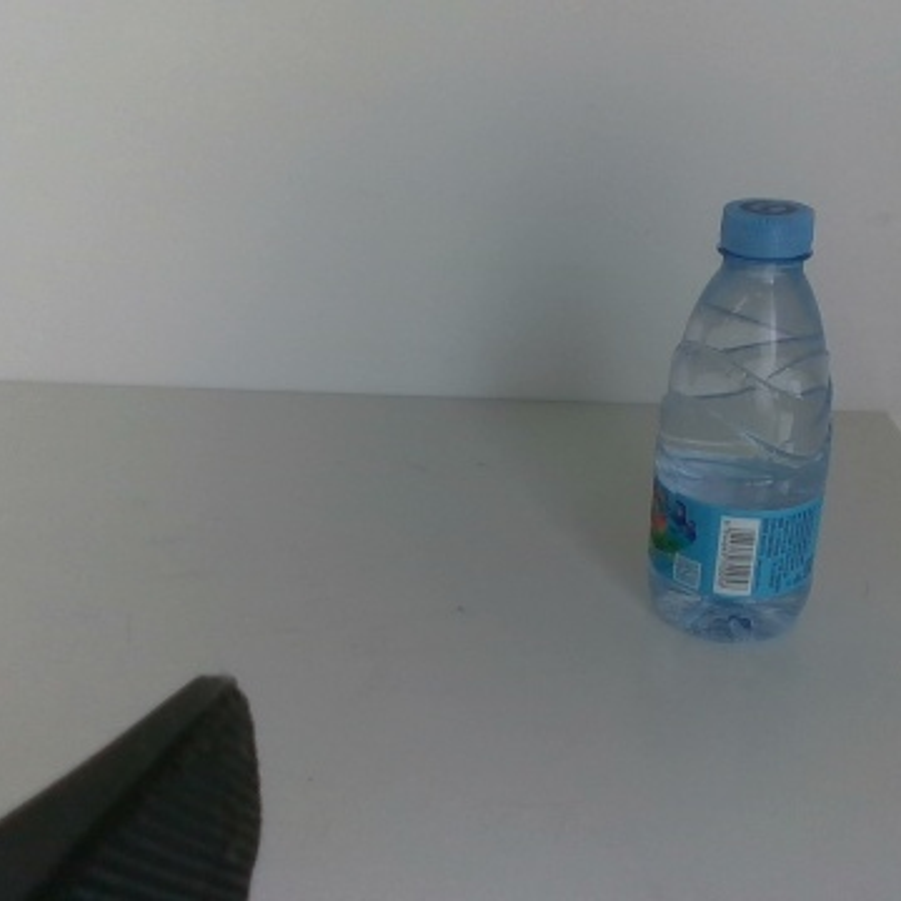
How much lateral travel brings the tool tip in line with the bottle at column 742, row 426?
right by 6.3 cm

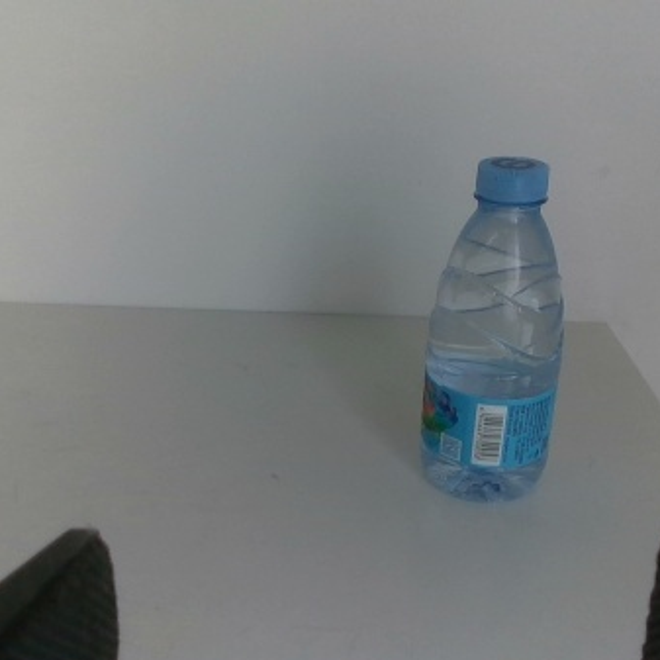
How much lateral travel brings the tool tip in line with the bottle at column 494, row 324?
right by 6.3 cm

